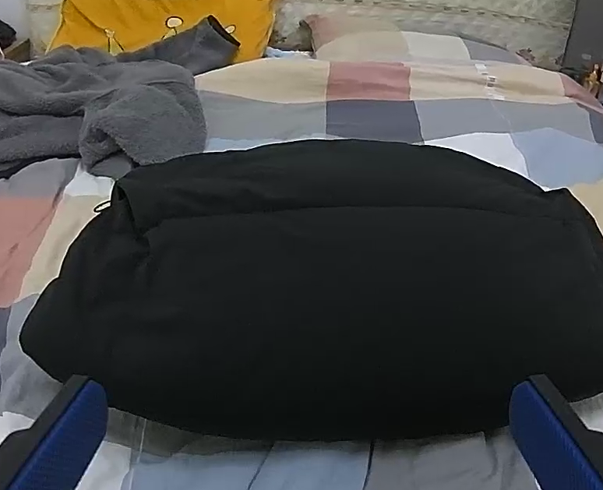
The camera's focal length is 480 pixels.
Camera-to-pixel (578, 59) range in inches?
approx. 53.9 inches
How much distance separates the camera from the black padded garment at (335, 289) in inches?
approx. 13.0 inches
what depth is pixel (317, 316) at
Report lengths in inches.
approx. 12.6 inches
